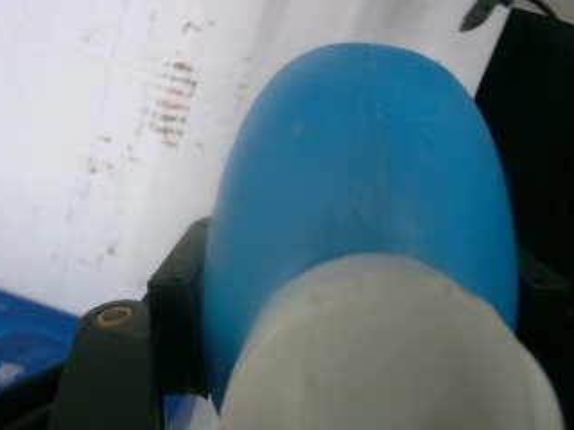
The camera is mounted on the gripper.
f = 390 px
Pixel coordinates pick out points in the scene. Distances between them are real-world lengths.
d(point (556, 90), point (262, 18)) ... 30.2cm
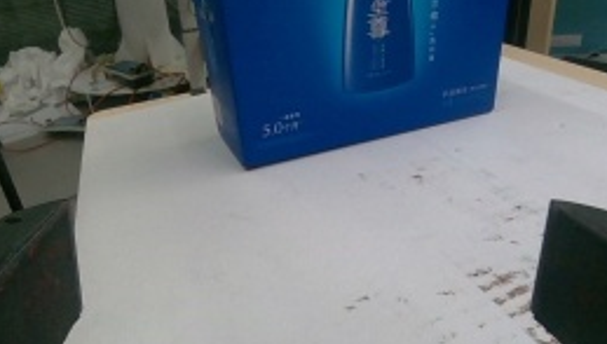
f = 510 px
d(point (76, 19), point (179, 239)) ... 300.7cm
